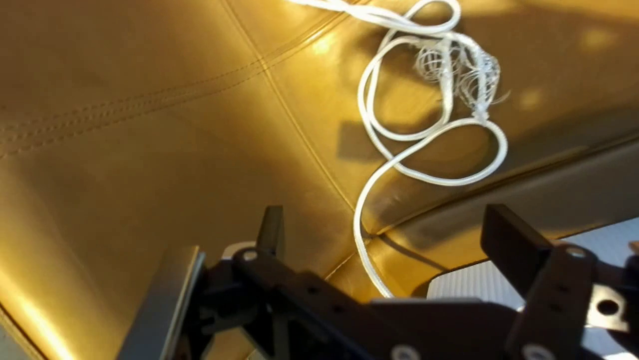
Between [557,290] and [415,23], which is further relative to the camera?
[415,23]

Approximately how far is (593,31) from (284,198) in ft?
0.93

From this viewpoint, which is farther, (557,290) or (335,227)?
(335,227)

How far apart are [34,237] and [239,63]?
0.764 feet

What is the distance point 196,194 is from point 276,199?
76 mm

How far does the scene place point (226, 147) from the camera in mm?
304

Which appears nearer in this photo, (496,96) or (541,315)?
(541,315)

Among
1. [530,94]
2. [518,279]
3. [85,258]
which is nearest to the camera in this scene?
[518,279]

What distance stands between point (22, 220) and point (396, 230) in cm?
30.6

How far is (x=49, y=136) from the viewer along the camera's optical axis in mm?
207

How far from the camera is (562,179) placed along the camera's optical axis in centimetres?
32.5

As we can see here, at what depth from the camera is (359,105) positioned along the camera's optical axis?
361 mm

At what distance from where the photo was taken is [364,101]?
36.1 cm

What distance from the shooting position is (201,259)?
0.11 m

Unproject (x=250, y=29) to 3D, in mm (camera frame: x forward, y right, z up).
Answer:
(365, -68, 150)

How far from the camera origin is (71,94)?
8.86 inches

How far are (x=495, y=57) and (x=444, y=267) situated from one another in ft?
0.69

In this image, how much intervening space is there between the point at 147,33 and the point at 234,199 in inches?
5.82

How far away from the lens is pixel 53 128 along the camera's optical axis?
0.21 metres

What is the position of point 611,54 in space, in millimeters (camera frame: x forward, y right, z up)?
(291, 233, 100)

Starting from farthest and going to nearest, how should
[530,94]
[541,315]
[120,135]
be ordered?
[530,94]
[120,135]
[541,315]

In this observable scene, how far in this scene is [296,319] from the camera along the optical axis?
0.300 ft

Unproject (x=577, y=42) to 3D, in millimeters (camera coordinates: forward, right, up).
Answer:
(297, 209, 112)
